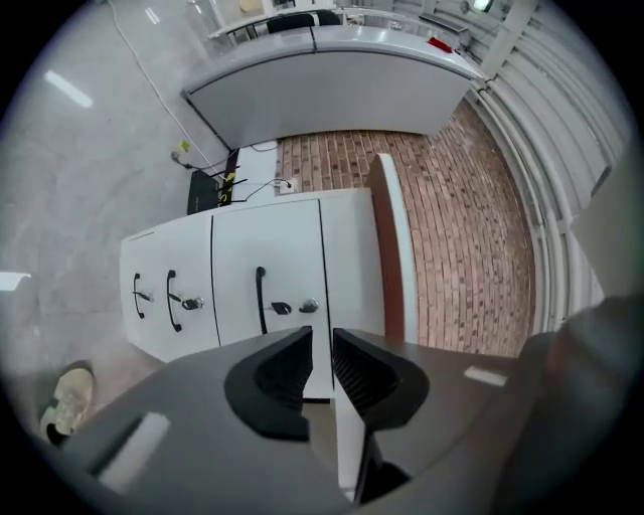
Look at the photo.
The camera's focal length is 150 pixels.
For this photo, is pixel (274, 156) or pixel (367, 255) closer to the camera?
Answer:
pixel (367, 255)
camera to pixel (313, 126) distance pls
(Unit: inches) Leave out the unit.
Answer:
31.1
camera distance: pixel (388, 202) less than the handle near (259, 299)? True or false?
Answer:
true
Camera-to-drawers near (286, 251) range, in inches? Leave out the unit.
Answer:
8.4
